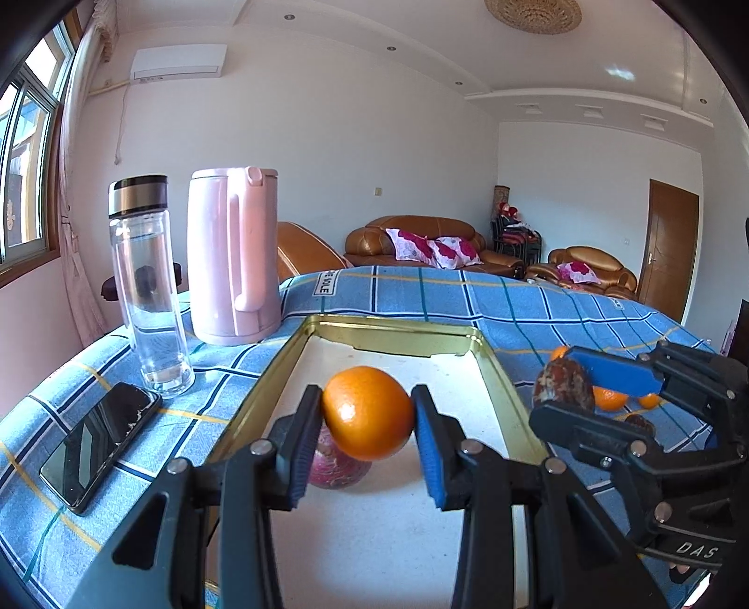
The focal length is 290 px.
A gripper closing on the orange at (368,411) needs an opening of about 3.2 cm.
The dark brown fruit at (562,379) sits 9.9 cm from the camera.
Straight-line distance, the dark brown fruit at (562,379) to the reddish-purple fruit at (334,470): 12.5 cm.
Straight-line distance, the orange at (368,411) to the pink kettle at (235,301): 26.9 cm.
